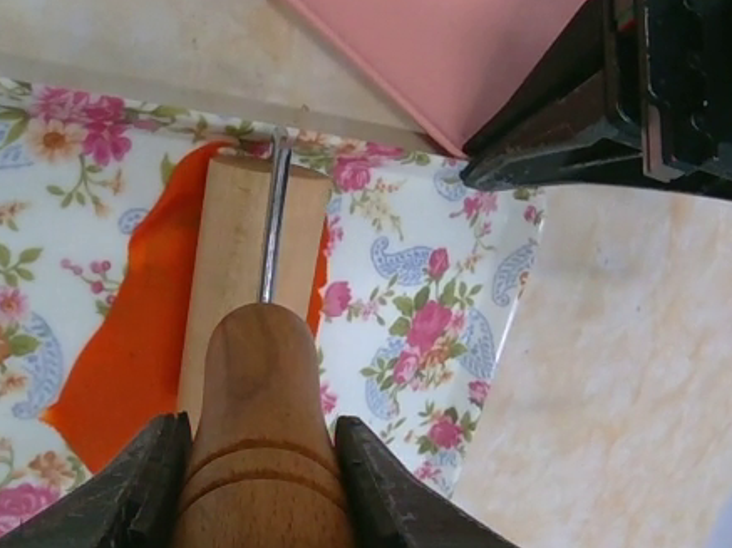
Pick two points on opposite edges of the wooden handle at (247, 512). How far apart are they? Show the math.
Actual span ≈ 2.4 cm
Edges: (180, 512), (345, 512)
Span in the image = 345 - 180 = 165 px
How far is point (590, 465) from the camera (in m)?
0.468
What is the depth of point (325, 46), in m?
0.257
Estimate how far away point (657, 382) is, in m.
0.469
